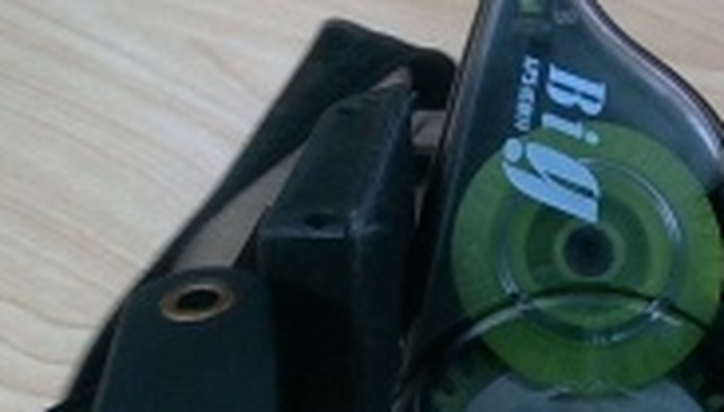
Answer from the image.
[request] The surface at (658, 192) further away than the surface at (69, 326)?
(A) Yes
(B) No
[reply] (B)
[request] How far into the scene is the surface at (334, 267), counting from the camera?
(A) 3.7 centimeters
(B) 7.2 centimeters
[reply] (B)
[request] what depth is the surface at (354, 406) at
(A) 4.5 centimeters
(B) 7.5 centimeters
[reply] (B)
[request] How far away does the surface at (634, 112) sit from the point where this was shot?
(A) 8.5 centimeters
(B) 12.9 centimeters
[reply] (A)
[request] The surface at (290, 318) — depth?
(A) 13.6 centimeters
(B) 7.4 centimeters
[reply] (B)
[request] How far is the surface at (611, 338) from where the picture was taken?
(A) 7.9 centimeters
(B) 4.3 centimeters
[reply] (A)
